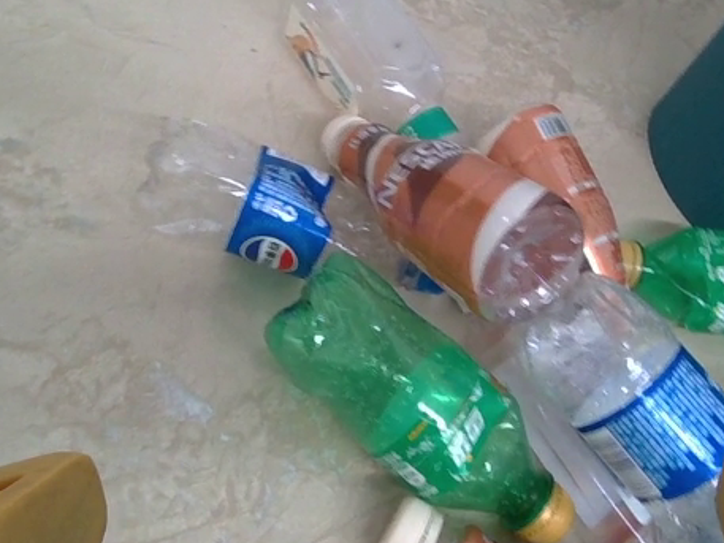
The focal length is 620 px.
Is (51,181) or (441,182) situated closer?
(441,182)

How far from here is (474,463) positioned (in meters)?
0.253

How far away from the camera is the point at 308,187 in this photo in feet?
1.006

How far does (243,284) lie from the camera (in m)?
0.313

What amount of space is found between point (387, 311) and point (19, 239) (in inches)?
6.83

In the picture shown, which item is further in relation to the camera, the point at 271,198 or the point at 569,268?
the point at 271,198

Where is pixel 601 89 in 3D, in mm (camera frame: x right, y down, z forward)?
(193, -146, 480)

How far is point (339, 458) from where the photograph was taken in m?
0.286

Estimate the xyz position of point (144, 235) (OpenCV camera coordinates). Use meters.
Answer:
(-0.106, -0.018, 0.310)

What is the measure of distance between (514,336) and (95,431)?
0.587ft

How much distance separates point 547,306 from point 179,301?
6.67 inches

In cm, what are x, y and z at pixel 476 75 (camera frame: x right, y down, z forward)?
(8.4, -14.4, 44.2)

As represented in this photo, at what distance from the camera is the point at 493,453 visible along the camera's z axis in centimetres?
25.8

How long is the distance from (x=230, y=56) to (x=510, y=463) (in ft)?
0.933

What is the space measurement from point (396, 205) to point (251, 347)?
0.098 metres

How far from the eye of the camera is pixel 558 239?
23.8 cm

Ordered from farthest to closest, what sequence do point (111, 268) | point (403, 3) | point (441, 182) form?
point (403, 3) > point (111, 268) > point (441, 182)

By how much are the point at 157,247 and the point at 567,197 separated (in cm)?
21.5

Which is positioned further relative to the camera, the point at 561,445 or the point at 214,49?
the point at 214,49

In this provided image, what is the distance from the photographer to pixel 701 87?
0.414 m

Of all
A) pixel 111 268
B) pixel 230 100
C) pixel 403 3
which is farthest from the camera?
pixel 403 3

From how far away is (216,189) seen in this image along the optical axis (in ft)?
0.917

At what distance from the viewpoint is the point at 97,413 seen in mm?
266
